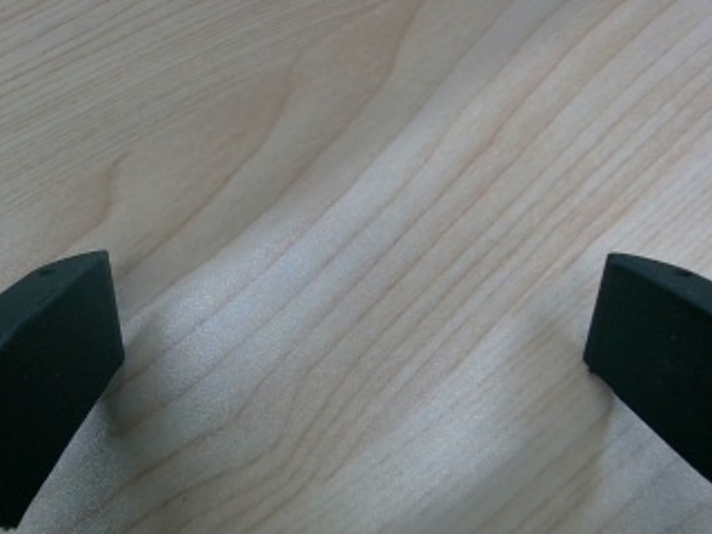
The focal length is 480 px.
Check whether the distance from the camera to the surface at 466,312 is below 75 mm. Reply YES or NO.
NO
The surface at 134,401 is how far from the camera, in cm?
8.9 cm
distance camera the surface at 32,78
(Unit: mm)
121 mm
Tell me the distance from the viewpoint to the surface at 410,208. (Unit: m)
0.111 m
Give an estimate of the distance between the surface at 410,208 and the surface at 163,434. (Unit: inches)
2.8 in
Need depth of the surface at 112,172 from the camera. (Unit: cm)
11.0 cm
